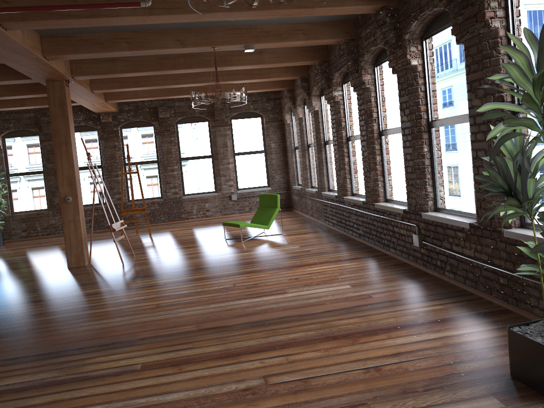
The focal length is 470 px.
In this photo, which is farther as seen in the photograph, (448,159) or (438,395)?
(448,159)

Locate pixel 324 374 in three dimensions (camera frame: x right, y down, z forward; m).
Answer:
(0.35, 1.30, 3.18)

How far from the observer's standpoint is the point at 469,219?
4.72 m

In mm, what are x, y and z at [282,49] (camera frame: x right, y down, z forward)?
(190, -2326, 8222)

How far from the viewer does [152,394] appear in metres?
3.13

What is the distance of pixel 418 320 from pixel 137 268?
4671mm

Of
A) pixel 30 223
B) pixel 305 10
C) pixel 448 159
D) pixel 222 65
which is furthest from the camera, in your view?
pixel 30 223

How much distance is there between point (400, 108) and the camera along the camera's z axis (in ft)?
19.0

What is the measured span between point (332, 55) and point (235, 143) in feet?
18.4

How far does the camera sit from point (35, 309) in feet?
17.9

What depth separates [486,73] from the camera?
4.07 metres

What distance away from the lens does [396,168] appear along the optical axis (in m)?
6.47

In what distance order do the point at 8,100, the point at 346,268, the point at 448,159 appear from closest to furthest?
the point at 448,159 → the point at 346,268 → the point at 8,100

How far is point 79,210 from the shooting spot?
7768 millimetres

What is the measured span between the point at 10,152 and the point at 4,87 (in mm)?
3916

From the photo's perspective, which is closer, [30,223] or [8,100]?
[8,100]

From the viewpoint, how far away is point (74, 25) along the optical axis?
16.7ft

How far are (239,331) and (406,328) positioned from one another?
141cm

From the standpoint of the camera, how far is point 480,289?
447 centimetres

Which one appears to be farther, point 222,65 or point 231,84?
point 222,65

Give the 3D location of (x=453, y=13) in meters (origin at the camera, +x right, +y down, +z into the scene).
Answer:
(1.66, -1.54, 4.29)

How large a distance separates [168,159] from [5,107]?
4.01 metres

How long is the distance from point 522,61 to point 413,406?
1977 millimetres
